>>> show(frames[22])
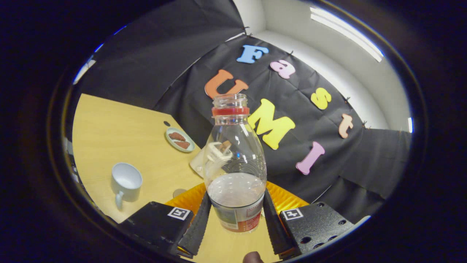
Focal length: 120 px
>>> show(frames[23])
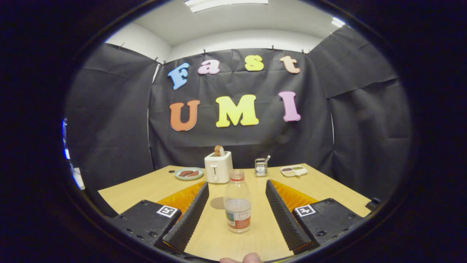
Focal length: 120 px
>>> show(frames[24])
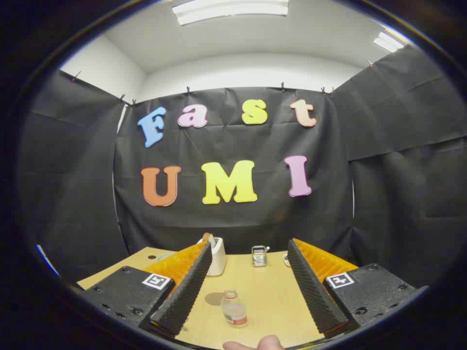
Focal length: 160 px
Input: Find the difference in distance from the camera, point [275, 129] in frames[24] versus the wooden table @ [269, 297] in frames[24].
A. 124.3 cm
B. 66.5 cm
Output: B
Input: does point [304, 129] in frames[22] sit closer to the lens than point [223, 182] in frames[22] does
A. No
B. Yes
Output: A
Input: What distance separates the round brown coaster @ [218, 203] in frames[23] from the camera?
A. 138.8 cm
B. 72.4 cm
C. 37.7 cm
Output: C
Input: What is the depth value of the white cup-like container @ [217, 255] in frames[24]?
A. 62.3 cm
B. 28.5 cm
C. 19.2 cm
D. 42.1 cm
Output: A
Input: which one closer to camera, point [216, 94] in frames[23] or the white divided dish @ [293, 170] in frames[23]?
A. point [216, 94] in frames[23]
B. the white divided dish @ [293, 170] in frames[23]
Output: B
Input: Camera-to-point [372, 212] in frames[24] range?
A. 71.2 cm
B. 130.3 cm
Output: A
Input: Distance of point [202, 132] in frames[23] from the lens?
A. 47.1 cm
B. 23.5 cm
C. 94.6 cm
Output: C
